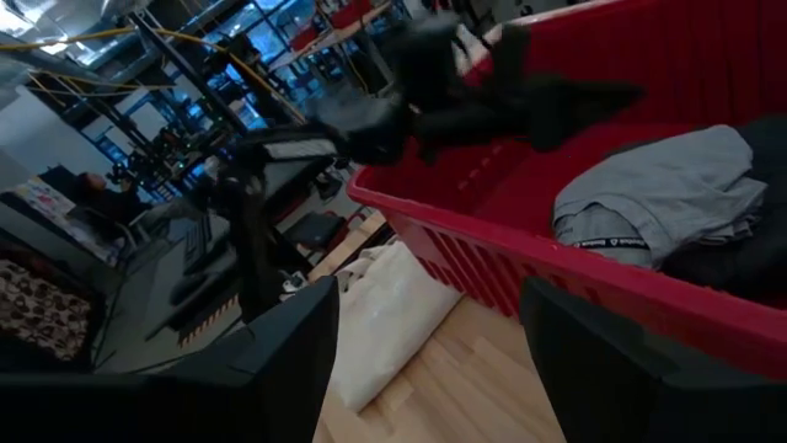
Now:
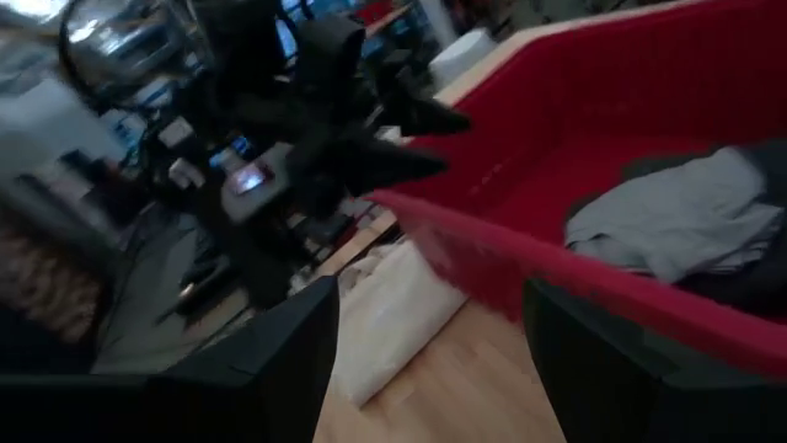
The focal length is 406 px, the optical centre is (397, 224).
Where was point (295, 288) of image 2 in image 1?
[289, 292]
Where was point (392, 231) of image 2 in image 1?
[382, 232]
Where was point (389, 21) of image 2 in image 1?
[367, 21]
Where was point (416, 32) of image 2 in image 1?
[395, 30]
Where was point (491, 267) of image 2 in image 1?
[482, 263]
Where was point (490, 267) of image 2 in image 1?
[481, 263]
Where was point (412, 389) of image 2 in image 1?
[410, 390]
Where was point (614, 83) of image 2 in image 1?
[596, 70]
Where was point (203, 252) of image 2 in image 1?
[193, 263]
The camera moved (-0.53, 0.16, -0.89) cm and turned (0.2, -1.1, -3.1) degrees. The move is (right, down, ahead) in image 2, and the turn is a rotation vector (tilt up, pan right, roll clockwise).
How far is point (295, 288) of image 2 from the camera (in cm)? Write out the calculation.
In image 1: (289, 292)
Lens distortion: small
With the camera's turn undone = (289, 292) rotated by (-0.2, 1.1, 3.1) degrees = (294, 287)
Shift in x = 294 - 295 = -1 px, too small to triangulate
Estimated depth ≈ 89.7 cm
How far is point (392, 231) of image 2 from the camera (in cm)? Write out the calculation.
In image 1: (382, 232)
Lens distortion: small
With the camera's turn undone = (382, 232) rotated by (-0.2, 1.1, 3.1) degrees = (389, 233)
Shift in x = 389 - 392 = -3 px, too small to triangulate
Estimated depth ≈ 92.5 cm
